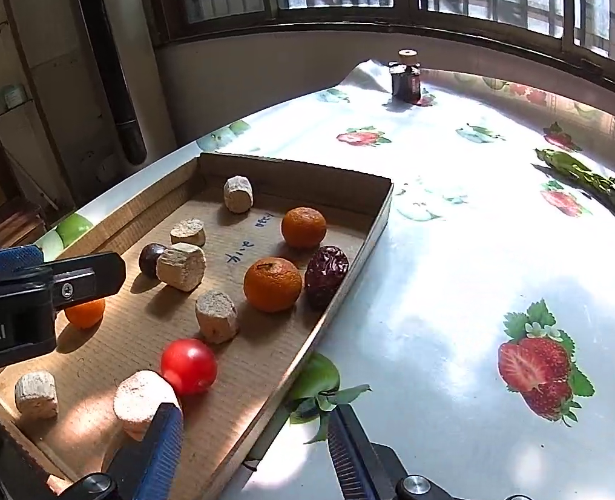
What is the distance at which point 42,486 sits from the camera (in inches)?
4.94

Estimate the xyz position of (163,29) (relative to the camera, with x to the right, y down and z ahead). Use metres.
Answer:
(-0.730, -1.273, 1.709)

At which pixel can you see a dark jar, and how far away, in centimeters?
(405, 78), 62.3 centimeters

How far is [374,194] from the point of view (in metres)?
0.308

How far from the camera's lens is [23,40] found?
122.4 cm

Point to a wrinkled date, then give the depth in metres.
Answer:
(327, 268), 0.231 metres

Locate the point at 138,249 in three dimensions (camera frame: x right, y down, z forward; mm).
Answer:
(-145, -4, 301)

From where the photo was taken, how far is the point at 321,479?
5.85 inches

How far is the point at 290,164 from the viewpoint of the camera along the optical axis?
0.331m

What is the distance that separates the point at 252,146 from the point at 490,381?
0.392 metres

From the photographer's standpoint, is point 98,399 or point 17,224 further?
point 17,224

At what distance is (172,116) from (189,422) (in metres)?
2.155

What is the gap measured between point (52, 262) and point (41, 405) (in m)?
0.117

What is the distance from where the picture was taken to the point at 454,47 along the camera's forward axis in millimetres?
1094

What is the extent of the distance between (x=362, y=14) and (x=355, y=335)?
1.524 m

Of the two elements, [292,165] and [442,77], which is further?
[442,77]

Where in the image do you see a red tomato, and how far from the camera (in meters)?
[189, 365], 0.170 meters

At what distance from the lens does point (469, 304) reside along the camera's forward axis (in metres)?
0.235

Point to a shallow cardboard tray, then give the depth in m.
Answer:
[370,236], 0.242 m

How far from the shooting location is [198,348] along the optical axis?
17.9 centimetres

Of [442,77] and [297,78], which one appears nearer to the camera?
[442,77]
